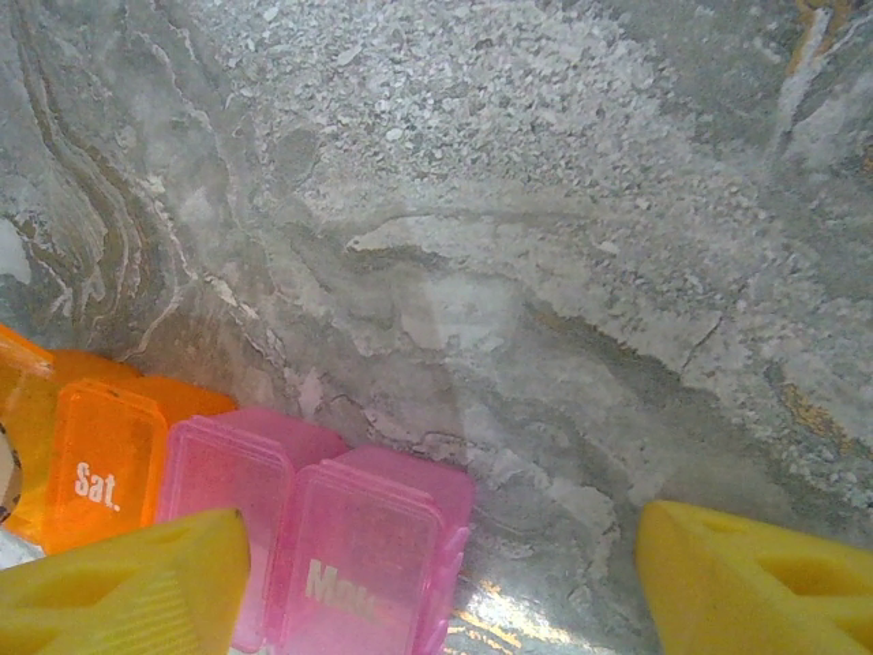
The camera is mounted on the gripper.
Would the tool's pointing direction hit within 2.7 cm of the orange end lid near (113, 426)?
no
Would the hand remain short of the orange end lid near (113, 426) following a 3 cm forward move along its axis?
no
